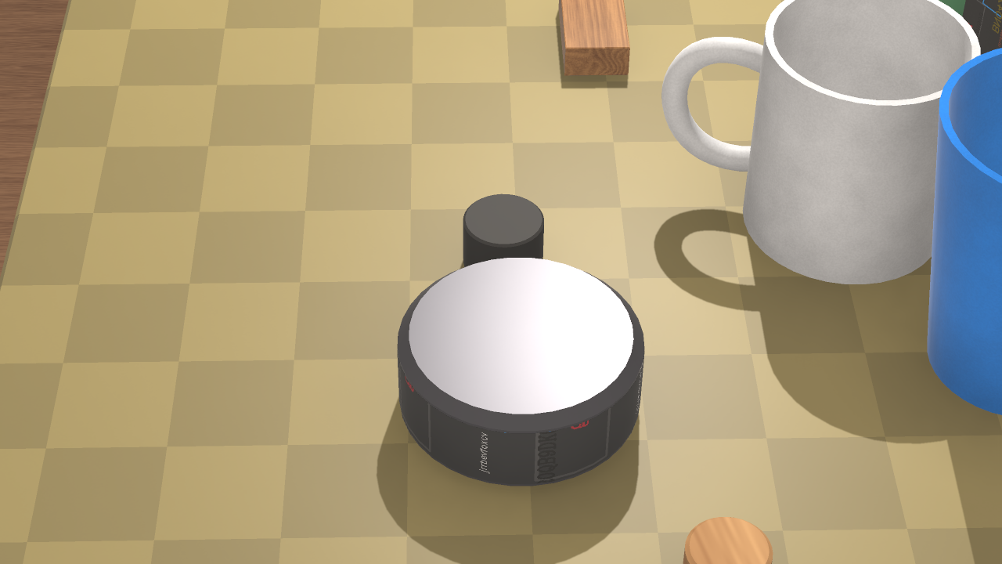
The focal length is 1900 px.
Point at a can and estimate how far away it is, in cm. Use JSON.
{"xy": [520, 371], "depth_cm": 63.5}
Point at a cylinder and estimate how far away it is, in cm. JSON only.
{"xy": [502, 229], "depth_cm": 70.9}
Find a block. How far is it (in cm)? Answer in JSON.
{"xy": [594, 37], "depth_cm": 81.2}
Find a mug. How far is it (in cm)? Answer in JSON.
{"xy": [830, 148], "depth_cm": 68.0}
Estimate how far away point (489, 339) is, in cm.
64.6
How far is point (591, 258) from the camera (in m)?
0.73
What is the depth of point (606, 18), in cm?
82.3
